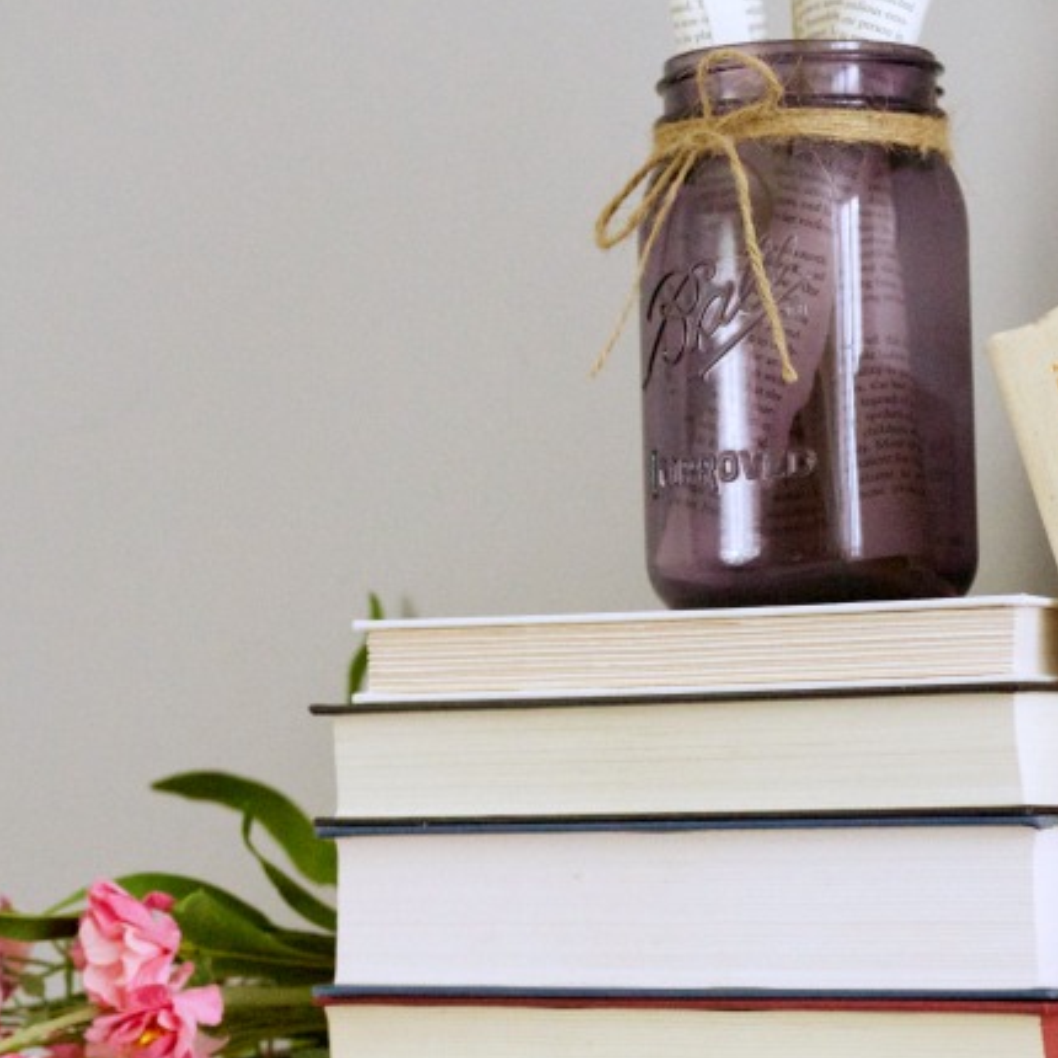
**If you measured straight from the hardcover book seen at column 729, row 754 to the twine bow seen at column 727, row 143 with a ruler, what would you get? Reply in plain English.**
Best guess: 14.2 centimetres.

**Say the depth of the hardcover book seen at column 729, row 754. Reply in plain English.**
Approximately 72.0 centimetres.

**I want to know how far the spot at column 591, row 156 is from the purple glass mason jar seen at column 842, row 333. Reply in plain English.**
~22.9 centimetres

**Now find how far the spot at column 628, row 950 is from the spot at column 690, row 1054. Reply in plain English.**
2.6 centimetres or so.

**From the camera, how far is the twine bow seen at column 727, row 143? Reply in plain English.**
Around 75.3 centimetres.

**Tell me the distance from the viewpoint to the purple glass mason jar seen at column 842, row 333. Reply in plain English.**
Depth: 75.5 centimetres.

**Estimate the camera's range to the spot at column 687, row 230. Reply in plain English.**
About 77.0 centimetres from the camera.

